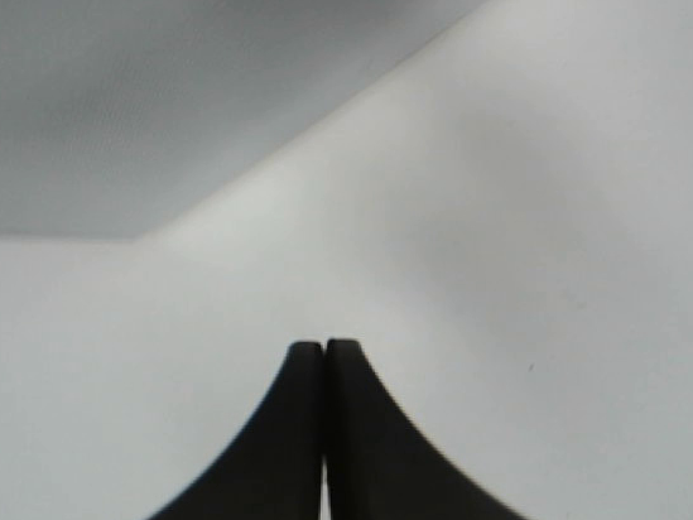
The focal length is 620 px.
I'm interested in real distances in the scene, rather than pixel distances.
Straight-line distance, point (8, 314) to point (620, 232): 39.9 centimetres.
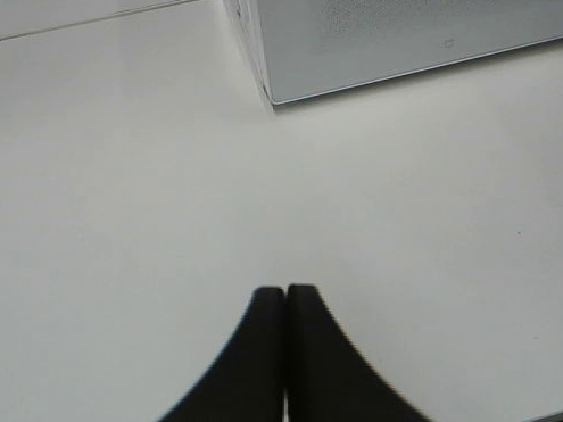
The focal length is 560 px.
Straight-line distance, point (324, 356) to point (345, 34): 44.1 centimetres.
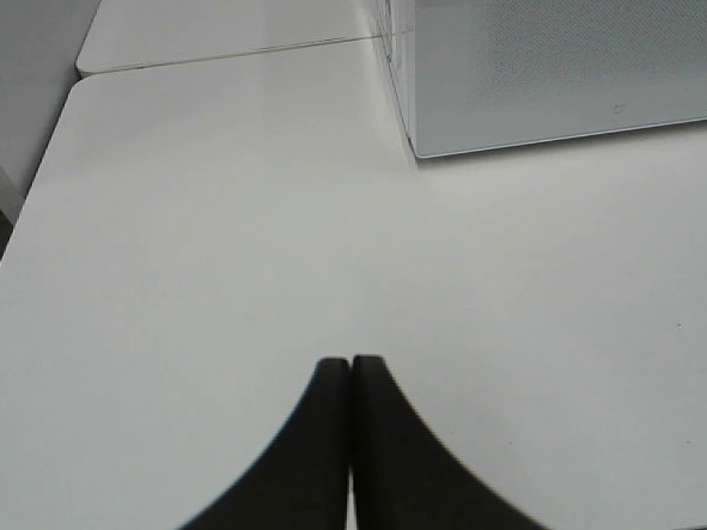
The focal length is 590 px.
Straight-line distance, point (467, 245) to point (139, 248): 27.9 centimetres.
